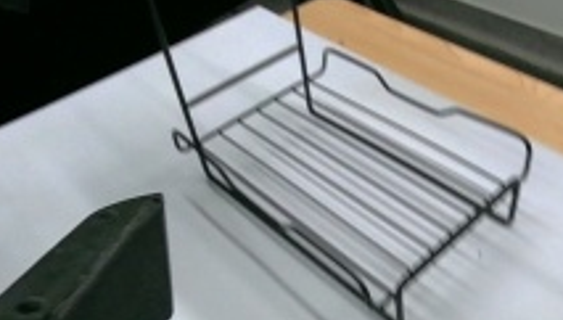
Question: Work out which of the tray at column 363, row 186 and the spot at column 292, row 122 is closer to the camera. Reply in plain English.
Answer: The tray at column 363, row 186 is closer.

Question: Estimate the camera's range to the spot at column 429, row 1. I need it in cm. Reply in plain English.
Answer: The depth is 177.8 centimeters.

Question: what is distance of the spot at column 559, row 112 to the camera
I need it in cm. Reply in plain English.
Answer: Somewhere near 46.4 centimeters.

Question: Quick one: depth of the spot at column 3, row 11 in cm? Reply in plain English.
Answer: Somewhere near 139.4 centimeters.

Question: Can you measure the tray at column 363, row 186 to the spot at column 292, row 122 in cm? Reply in plain English.
Answer: I get 9.9 centimeters.

